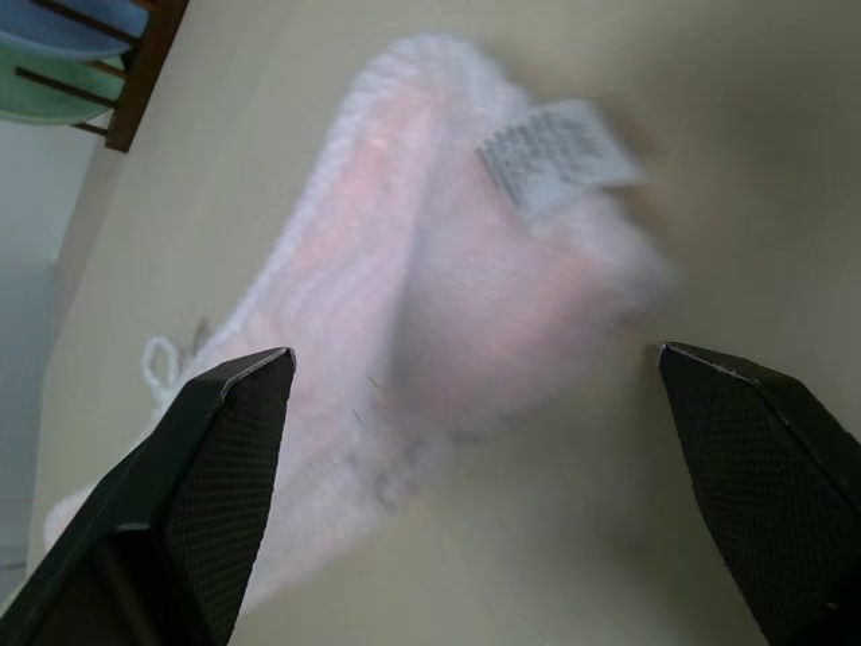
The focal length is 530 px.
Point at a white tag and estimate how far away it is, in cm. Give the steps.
Pixel: (554, 151)
Edge pixels: (492, 174), (614, 136)
Size in pixels = √((614 − 492)² + (174 − 136)²) = 128 px
Actual size ≈ 2.4 cm
Depth = focal length × actual size / size in pixels = 530 × 2.4 / 128 = 9.9 cm
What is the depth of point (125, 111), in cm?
47.9
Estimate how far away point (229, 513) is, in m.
0.069
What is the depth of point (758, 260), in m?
0.085
